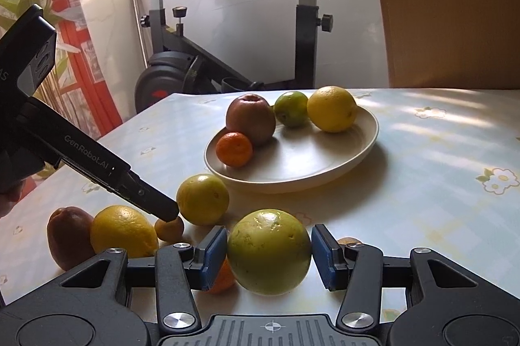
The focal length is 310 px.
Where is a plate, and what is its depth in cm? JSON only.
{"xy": [304, 157], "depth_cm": 32.9}
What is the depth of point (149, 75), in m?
1.124
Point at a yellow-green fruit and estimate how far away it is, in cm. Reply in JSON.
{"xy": [268, 245], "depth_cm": 12.2}
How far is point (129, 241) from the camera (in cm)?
21.5
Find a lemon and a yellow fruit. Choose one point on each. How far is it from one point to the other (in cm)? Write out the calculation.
Lemon: pixel (202, 196), depth ≈ 25.3 cm
Yellow fruit: pixel (119, 225), depth ≈ 21.8 cm
Offset in the image plane ≈ 6.7 cm
Depth offset = 25.3 − 21.8 = 3.5 cm
Straight-line distance = √(offset in the image plane² + depth offset²) = √(6.7² + 3.5²) = 7.6 cm
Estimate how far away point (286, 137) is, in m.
0.379
